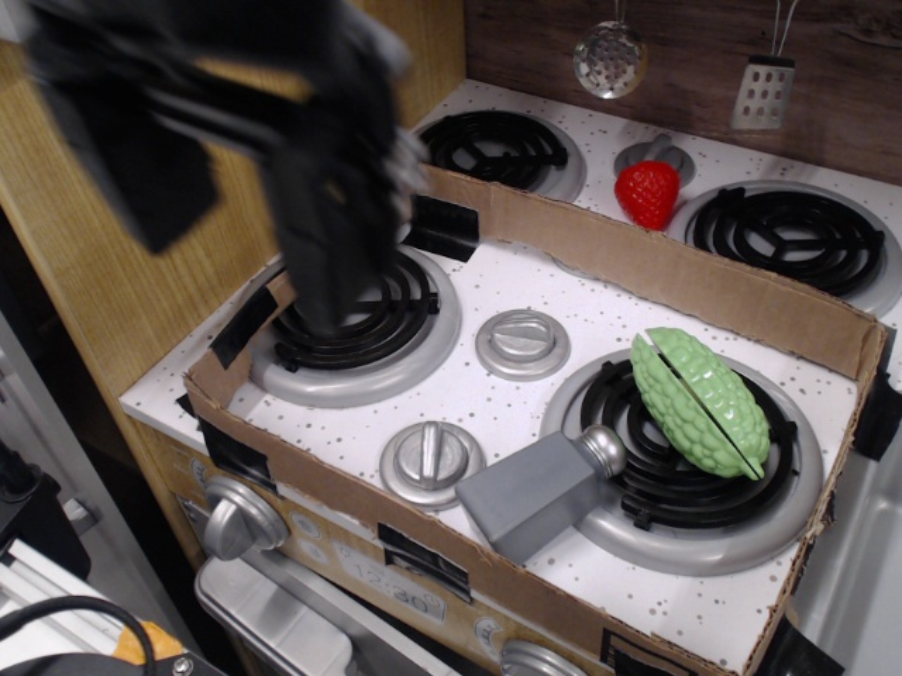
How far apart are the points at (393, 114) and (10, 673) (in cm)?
22.5
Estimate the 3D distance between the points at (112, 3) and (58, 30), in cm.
3.6
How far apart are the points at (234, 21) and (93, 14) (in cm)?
2.8
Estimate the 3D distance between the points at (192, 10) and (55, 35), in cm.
5.3
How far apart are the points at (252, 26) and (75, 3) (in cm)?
3.8
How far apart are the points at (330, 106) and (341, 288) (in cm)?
3.8
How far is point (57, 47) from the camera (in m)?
0.18
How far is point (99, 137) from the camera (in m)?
0.19
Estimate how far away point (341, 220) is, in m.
0.16
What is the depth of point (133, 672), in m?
0.26
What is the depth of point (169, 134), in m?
0.20
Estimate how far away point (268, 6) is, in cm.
15.2
